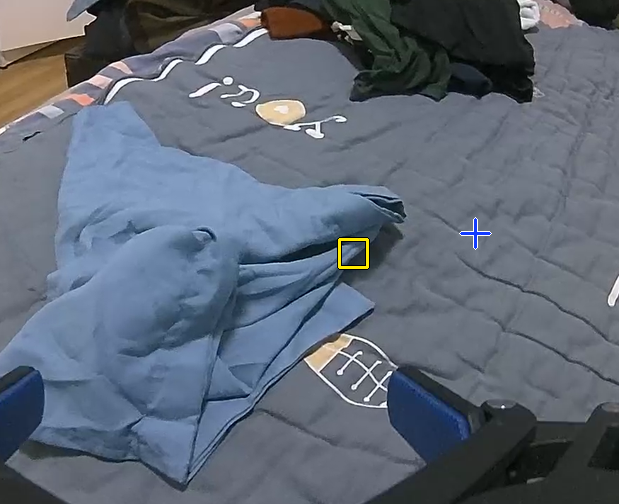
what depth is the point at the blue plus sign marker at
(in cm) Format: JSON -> {"answer_cm": 52.2}
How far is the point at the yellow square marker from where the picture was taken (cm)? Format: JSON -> {"answer_cm": 44.0}
